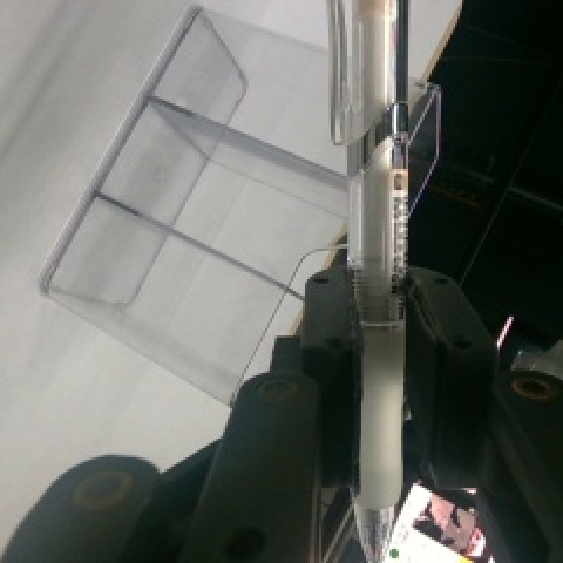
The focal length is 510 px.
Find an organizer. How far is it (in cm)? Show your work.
Position in the image: (207, 228)
Opposite edges: (141, 353), (307, 45)
Span in the image = √((307 − 141)² + (353 − 45)²) = 350 px
Real span ≈ 12.4 cm
Distance from the camera = focal length × real span ÷ span in the image = 510 × 12.4 ÷ 350 = 18.1 cm
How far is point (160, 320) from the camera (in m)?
0.174
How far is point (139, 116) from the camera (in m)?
0.190
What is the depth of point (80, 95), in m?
0.168
